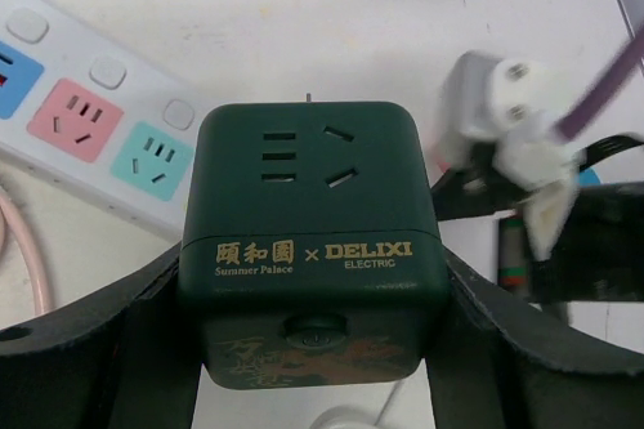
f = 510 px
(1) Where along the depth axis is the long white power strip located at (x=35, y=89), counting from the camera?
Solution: 24.6 cm
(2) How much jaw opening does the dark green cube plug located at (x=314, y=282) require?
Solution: 5.4 cm
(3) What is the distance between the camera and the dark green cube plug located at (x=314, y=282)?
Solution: 9.8 cm
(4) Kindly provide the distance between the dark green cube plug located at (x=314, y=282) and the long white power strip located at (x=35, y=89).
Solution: 21.8 cm
